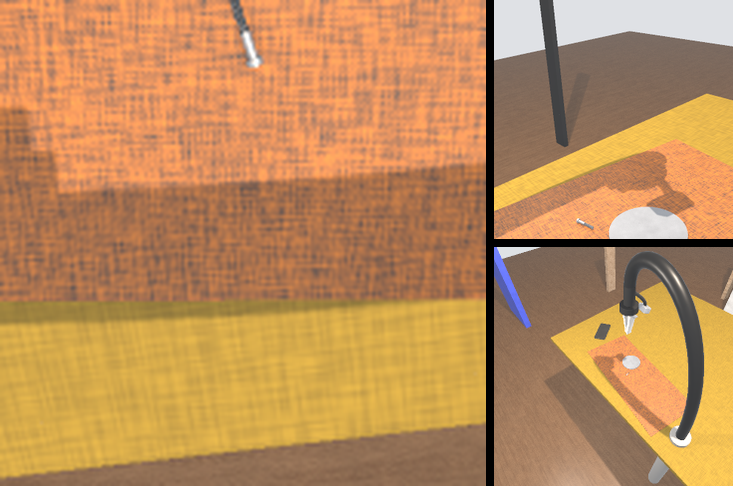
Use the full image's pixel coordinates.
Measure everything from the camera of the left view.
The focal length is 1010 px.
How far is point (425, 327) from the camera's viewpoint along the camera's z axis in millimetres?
430

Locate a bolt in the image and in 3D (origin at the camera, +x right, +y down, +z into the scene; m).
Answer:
[244, 32], at (0.000, -0.078, 0.381)

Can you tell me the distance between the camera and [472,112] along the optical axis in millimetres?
396

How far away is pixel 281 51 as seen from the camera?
38.8 cm

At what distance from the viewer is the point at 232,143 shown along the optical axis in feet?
1.31

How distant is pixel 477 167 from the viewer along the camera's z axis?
0.40 metres

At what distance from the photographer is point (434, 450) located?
1462 millimetres

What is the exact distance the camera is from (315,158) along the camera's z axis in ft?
1.32
